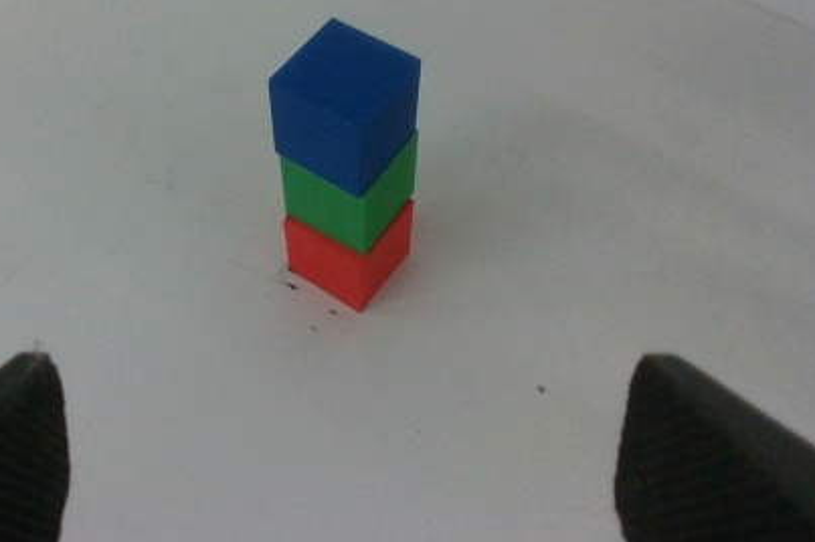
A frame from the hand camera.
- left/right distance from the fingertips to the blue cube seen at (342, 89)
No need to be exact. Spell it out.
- fourteen millimetres right
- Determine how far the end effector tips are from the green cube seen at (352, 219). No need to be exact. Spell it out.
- three hundred eighteen millimetres
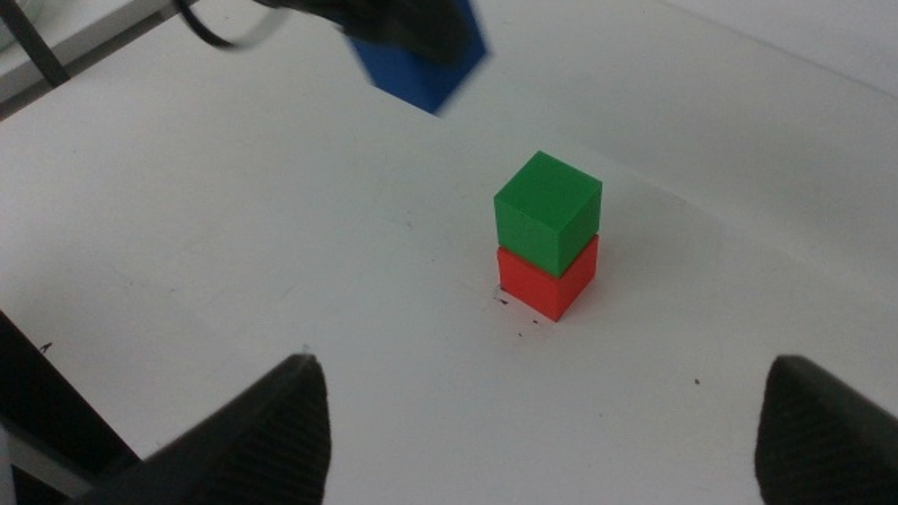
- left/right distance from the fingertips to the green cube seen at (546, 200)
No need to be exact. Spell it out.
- eighteen millimetres right
